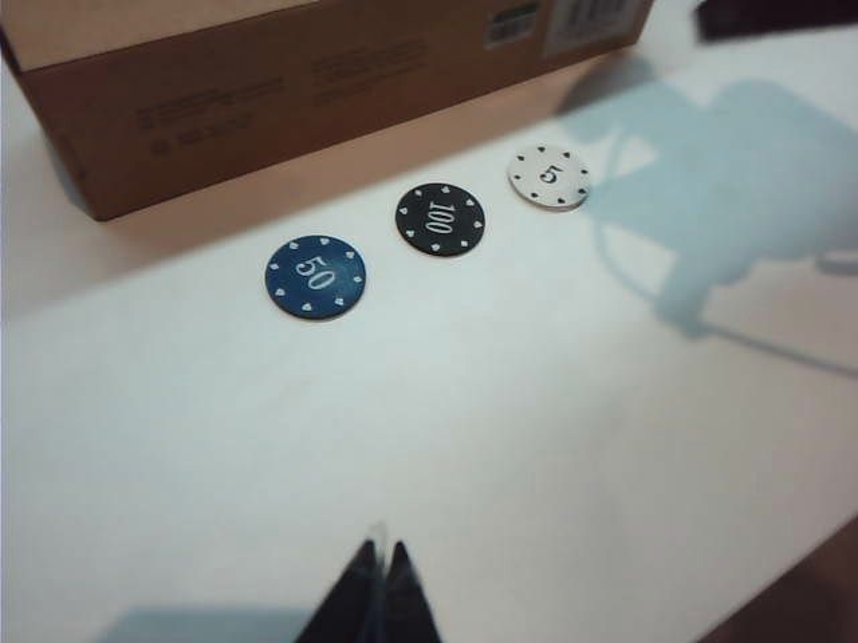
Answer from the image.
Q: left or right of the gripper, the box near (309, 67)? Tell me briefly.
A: Left for the box near (309, 67).
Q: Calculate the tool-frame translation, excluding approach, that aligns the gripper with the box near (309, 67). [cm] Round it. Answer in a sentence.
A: Move 4 cm left and 5 cm up.
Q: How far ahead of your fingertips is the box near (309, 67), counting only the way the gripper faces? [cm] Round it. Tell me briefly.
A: Roughly 20 cm.
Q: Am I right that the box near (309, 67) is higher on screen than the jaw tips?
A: Yes.
